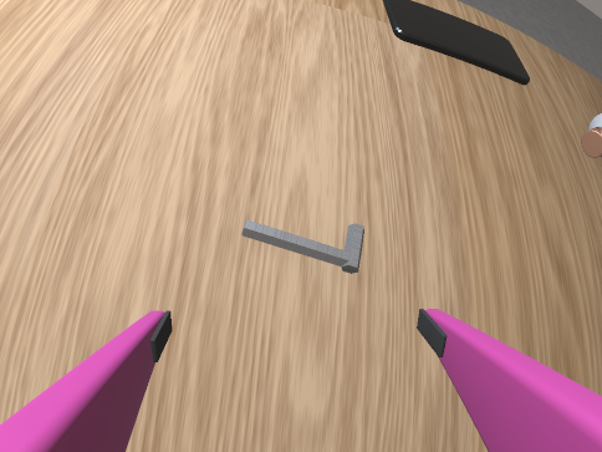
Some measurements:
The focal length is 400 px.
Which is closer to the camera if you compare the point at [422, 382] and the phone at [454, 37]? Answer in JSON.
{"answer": "point at [422, 382]"}
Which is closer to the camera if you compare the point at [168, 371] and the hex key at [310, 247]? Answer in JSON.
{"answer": "point at [168, 371]"}
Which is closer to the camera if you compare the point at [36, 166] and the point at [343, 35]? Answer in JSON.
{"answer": "point at [36, 166]"}
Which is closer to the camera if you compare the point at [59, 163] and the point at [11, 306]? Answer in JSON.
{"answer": "point at [11, 306]"}
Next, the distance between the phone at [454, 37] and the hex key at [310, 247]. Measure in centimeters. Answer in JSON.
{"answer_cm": 26.8}
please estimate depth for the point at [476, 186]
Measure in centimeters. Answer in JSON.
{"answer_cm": 24.9}
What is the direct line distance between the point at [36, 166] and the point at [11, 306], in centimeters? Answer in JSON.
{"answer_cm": 7.6}
